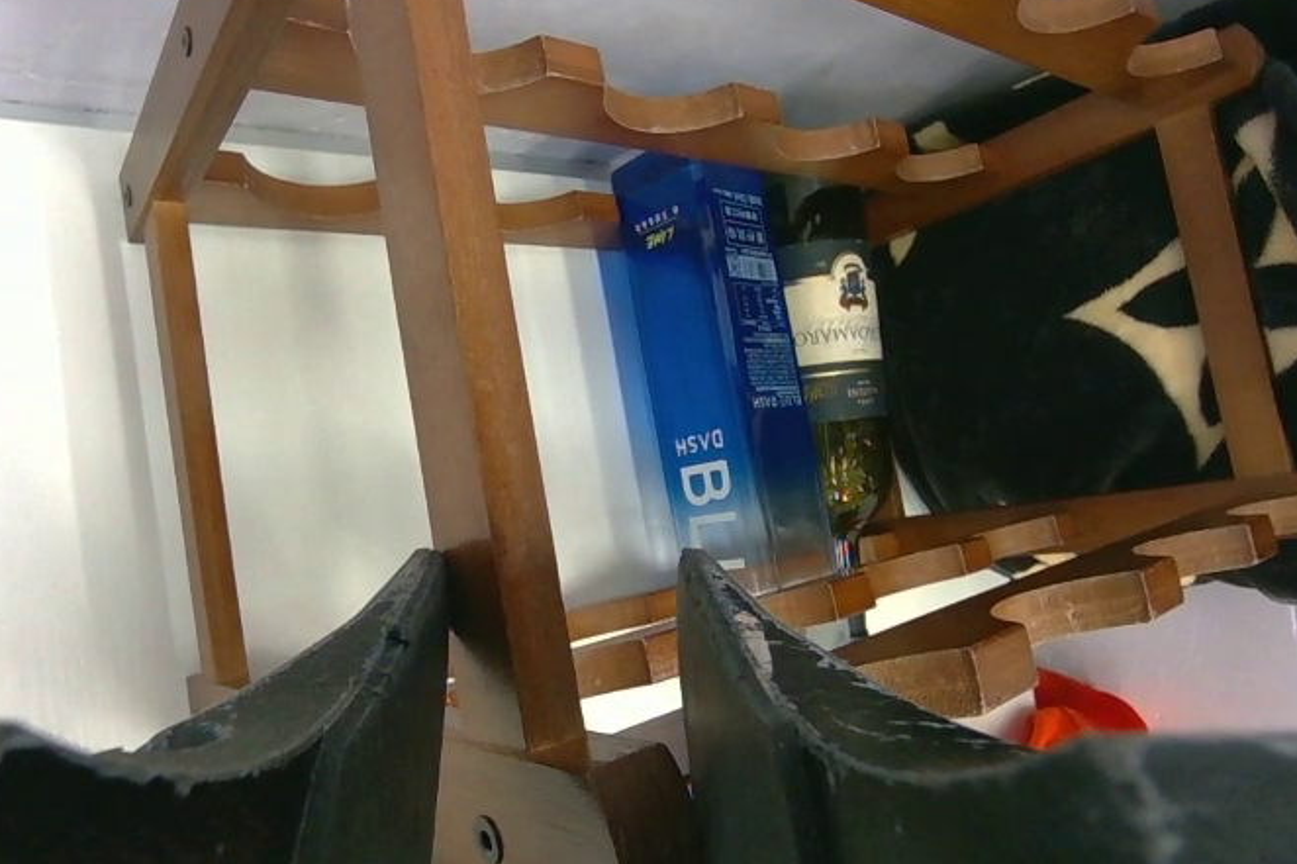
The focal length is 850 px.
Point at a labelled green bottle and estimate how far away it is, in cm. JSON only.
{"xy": [827, 285], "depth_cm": 46.7}
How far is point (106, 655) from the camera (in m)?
0.31
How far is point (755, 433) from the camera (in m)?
0.41
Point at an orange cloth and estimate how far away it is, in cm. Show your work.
Location: (1076, 710)
Endpoints: (1036, 708), (1145, 725)
Span in pixels = sqrt((1145 - 1036)^2 + (725 - 708)^2) = 110 px
True span: about 9.0 cm
Distance from the camera = focal length * true span / span in pixels = 850 * 9.0 / 110 = 69.5 cm
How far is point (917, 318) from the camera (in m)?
0.54
